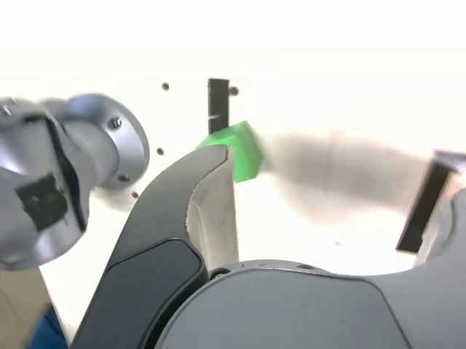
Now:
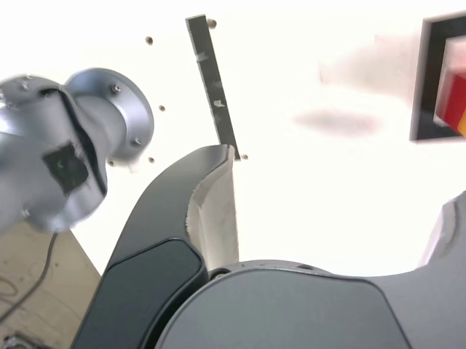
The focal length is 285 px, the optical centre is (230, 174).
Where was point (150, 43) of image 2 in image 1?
[166, 88]
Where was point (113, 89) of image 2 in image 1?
[115, 122]
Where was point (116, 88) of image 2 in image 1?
[118, 122]
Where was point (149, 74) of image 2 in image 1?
[156, 116]
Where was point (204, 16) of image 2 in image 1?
[228, 81]
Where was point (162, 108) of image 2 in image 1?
[161, 152]
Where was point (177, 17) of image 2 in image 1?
[200, 73]
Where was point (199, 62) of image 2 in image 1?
[210, 119]
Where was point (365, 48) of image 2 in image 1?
[374, 157]
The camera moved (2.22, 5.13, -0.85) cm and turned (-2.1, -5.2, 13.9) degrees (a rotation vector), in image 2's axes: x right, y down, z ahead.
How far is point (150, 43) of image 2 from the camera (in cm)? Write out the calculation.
Match in image 1: (166, 88)
Lens distortion: small
Corrected for the turn = (166, 88) rotated by (2.1, 5.2, -13.9) degrees = (172, 93)
Parallax in y = 93 - 43 = 50 px
Pixels from centre = 93 - 174 = -81 px
Depth = (focal length * move down - pixels from centre * move ahead) / parallax = (285 * 5.13 - (-81) * (-0.85)) / 50 = (1462.05 - 68.85) / 50 = 1393.2 / 50 = 27.9 cm
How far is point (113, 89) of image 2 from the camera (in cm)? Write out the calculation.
Match in image 1: (115, 122)
Lens distortion: small
Corrected for the turn = (115, 122) rotated by (2.1, 5.2, -13.9) degrees = (133, 139)
Parallax in y = 139 - 89 = 50 px
Pixels from centre = 139 - 174 = -35 px
Depth = (focal length * move down - pixels from centre * move ahead) / parallax = (285 * 5.13 - (-35) * (-0.85)) / 50 = (1462.05 - 29.75) / 50 = 1432.3 / 50 = 28.6 cm
